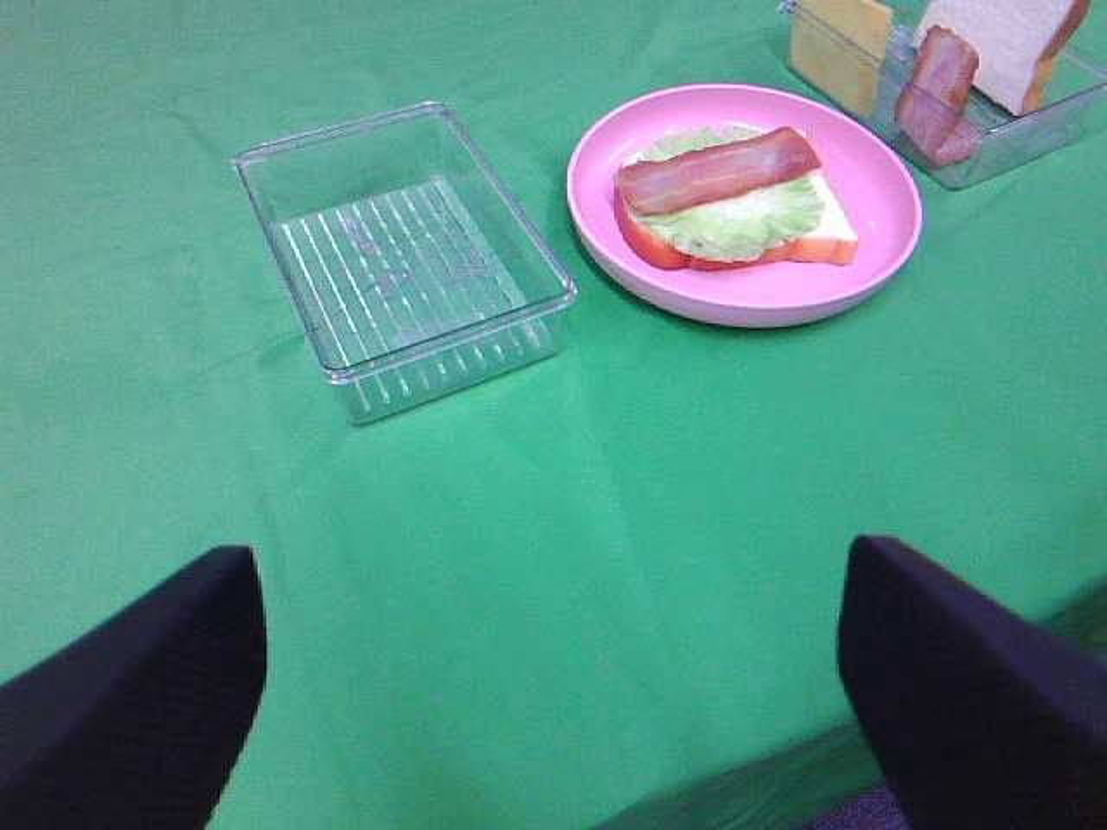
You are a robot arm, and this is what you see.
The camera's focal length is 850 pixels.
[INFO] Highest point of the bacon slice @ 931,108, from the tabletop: 88 mm
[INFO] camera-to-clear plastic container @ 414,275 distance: 506 mm
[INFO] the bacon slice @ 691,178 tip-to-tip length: 127 mm
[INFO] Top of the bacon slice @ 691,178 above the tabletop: 34 mm
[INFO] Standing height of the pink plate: 31 mm
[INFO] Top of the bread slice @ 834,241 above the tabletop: 24 mm
